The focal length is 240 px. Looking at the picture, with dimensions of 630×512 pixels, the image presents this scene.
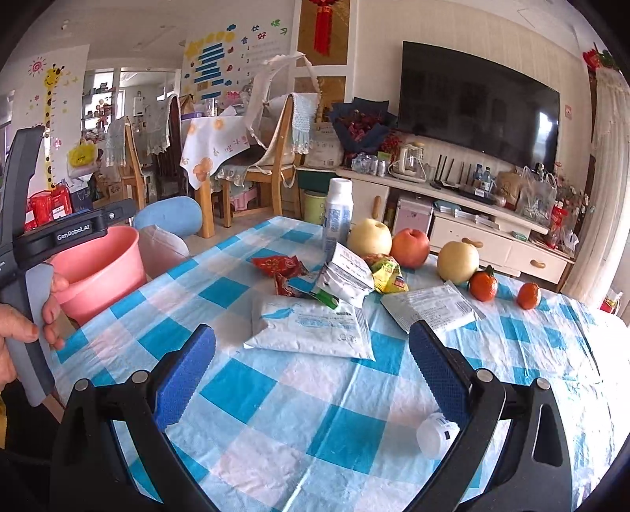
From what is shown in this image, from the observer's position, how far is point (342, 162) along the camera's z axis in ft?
4.956

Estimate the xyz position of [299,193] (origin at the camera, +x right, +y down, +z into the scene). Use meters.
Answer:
(-0.088, -0.471, 1.741)

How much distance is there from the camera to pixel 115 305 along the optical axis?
252mm

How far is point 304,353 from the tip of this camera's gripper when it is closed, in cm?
13.3

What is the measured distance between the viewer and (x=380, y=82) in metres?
1.286

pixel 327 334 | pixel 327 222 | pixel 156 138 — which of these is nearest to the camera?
pixel 327 334

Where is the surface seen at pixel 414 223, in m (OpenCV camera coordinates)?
(0.597, -0.191, 1.297)

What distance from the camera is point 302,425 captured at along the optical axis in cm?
17.0

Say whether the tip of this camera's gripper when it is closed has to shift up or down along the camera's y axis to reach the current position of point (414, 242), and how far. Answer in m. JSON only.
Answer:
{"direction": "up", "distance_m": 0.062}

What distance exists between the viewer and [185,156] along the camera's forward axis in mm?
1125

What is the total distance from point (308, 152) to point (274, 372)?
1593 mm

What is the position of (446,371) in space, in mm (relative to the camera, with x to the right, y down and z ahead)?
(50, 42, 71)

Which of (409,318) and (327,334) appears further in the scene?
(409,318)

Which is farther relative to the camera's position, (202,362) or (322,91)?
(322,91)

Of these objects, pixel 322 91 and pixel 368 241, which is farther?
pixel 322 91

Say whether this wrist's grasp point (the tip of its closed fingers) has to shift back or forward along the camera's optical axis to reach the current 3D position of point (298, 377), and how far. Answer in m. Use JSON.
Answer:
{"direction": "forward", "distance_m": 0.087}

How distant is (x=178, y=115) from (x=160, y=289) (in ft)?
4.198

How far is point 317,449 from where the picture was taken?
150 mm

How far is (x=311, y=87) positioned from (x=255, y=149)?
0.657 metres

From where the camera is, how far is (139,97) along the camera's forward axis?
137.53 inches

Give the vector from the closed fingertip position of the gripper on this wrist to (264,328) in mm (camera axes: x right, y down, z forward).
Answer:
(-49, 37, 108)

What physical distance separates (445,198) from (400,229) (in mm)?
333

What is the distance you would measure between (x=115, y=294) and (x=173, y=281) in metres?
0.102

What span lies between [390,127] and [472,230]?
31.73 inches

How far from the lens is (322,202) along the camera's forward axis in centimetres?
159.9

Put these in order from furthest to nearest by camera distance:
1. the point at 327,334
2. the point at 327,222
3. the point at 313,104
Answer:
the point at 313,104 > the point at 327,222 > the point at 327,334

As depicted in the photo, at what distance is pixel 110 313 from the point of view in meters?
0.238
